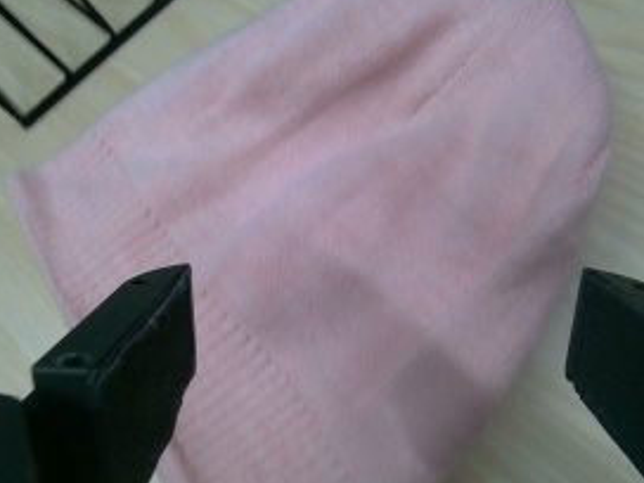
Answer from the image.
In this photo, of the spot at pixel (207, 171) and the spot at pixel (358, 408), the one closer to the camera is the spot at pixel (358, 408).
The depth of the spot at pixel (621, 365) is 8.1 cm.
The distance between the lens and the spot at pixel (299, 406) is 15.8 cm.
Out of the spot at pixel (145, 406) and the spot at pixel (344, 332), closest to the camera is the spot at pixel (145, 406).
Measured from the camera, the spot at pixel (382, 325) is 16.1 cm away.
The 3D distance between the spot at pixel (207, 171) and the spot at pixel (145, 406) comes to 13.1 cm.
